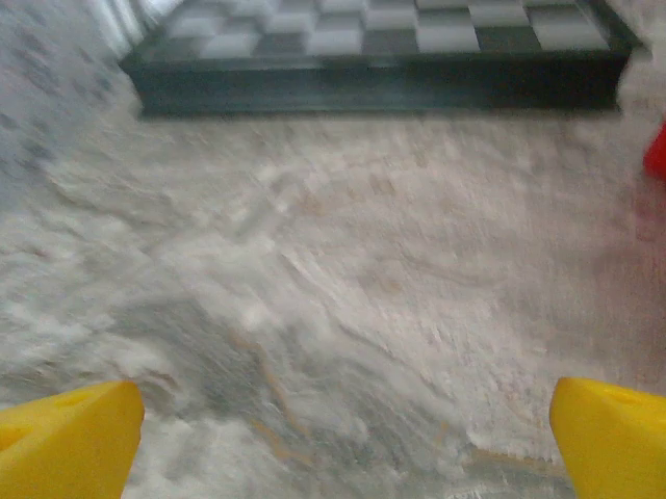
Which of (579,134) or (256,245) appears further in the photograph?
(579,134)

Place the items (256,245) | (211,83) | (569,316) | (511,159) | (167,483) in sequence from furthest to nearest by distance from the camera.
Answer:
1. (211,83)
2. (511,159)
3. (256,245)
4. (569,316)
5. (167,483)

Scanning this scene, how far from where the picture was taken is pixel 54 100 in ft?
1.131

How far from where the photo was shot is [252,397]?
0.545 ft

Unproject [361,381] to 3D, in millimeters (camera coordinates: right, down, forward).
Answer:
(10, 54, 167)

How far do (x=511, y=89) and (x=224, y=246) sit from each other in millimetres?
212

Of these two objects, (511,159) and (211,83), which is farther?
(211,83)

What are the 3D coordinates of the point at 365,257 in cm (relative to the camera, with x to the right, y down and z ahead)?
(1.4, 0.4, 21.0)

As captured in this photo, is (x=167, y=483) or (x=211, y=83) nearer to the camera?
(x=167, y=483)

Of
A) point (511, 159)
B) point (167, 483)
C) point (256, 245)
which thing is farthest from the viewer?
point (511, 159)

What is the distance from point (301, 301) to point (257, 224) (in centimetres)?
6.1

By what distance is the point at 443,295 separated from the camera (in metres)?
0.191

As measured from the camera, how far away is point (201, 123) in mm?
310

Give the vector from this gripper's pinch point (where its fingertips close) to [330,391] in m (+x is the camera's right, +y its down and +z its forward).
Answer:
(-0.004, 0.022, 0.072)

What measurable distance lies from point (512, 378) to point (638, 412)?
96 mm

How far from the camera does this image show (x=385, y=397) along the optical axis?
0.162 meters

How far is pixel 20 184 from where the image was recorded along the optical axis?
0.307 m

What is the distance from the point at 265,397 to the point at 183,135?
0.707 feet

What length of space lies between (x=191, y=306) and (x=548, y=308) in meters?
0.167

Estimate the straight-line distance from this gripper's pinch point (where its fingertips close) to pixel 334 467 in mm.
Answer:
69

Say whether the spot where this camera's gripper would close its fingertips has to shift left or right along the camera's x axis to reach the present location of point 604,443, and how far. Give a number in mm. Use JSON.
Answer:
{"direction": "right", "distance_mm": 48}

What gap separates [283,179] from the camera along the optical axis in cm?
25.8

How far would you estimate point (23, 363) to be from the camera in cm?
18.5

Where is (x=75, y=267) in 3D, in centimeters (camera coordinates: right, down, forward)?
(-14.4, 1.0, 22.2)

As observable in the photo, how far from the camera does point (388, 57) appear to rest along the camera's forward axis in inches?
10.58

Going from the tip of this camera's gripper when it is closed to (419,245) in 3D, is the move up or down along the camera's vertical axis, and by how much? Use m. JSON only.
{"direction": "up", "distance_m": 0.037}

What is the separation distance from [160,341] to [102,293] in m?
0.049
